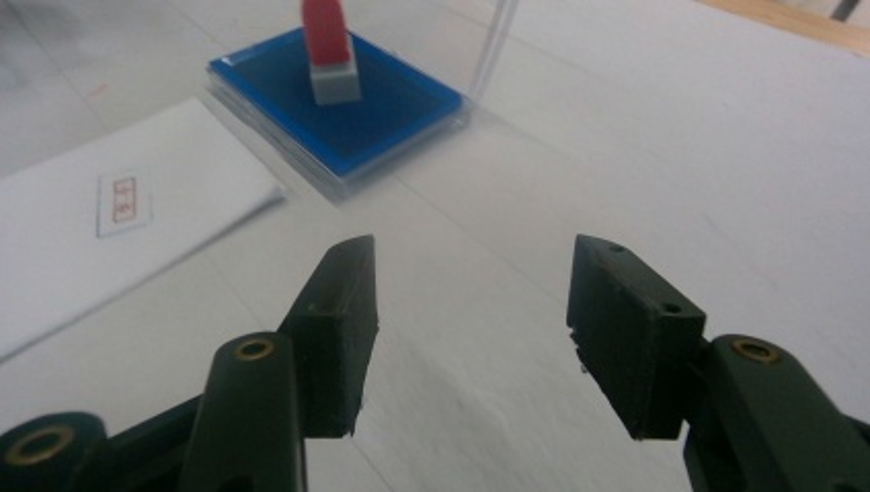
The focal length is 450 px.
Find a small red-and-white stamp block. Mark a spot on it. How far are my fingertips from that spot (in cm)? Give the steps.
Where the fingertips would meet: pixel (469, 271), depth ≈ 11.2 cm
Small red-and-white stamp block: pixel (329, 50), depth ≈ 21.8 cm
Forward = object depth − fingertip depth = 21.8 − 11.2 = 10.6 cm
Right of the fingertips ≈ -6.0 cm
Down from the fingertips ≈ -10.2 cm
Straight-line distance = √(forward² + right² + down²) = √(10.6² + (-6.0)² + (-10.2)²) = 15.9 cm
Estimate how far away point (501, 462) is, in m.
0.14
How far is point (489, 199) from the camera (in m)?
0.21
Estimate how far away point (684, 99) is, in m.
0.27
